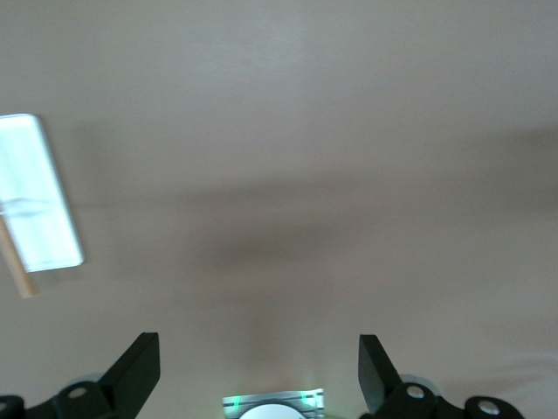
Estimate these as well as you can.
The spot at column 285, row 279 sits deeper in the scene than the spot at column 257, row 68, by 0.11 m.
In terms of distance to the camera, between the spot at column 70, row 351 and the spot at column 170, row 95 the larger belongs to the spot at column 70, row 351.
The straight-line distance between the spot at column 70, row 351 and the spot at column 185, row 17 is 0.60 m.
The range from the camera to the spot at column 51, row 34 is 0.46 m.
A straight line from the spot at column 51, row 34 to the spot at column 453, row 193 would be 0.64 m long.
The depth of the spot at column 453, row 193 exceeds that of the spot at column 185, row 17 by 0.09 m.
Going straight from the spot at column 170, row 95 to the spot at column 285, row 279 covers 0.34 m.
